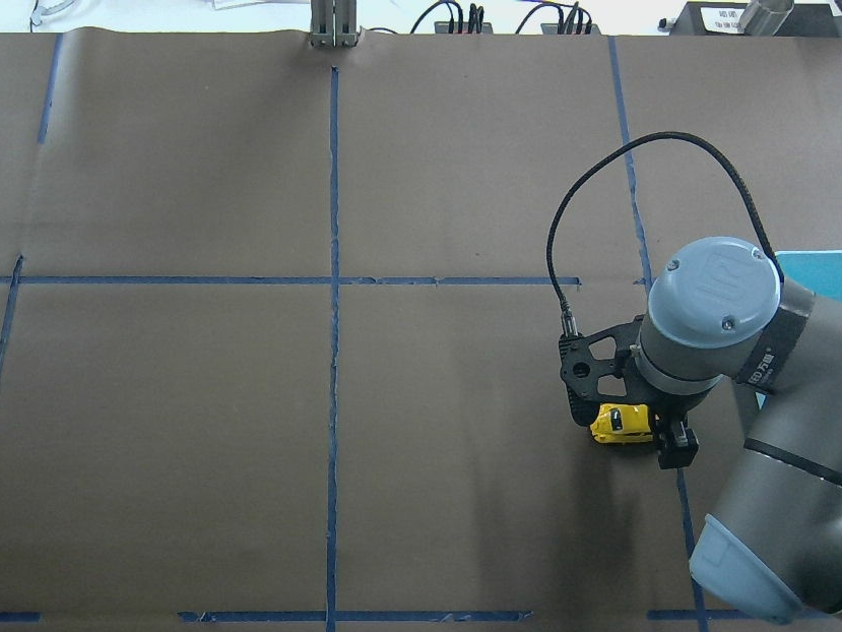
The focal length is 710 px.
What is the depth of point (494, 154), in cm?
97.0
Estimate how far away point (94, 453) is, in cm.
81.8
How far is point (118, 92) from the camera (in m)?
0.995
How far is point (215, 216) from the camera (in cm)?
93.2
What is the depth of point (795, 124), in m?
0.988
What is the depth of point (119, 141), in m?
0.972
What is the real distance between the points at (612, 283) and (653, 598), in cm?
38.0
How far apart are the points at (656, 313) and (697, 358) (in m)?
0.045
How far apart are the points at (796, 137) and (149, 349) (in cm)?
91.8
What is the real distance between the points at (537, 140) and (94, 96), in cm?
61.7
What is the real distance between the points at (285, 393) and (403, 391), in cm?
14.1
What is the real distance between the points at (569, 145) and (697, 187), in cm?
17.6
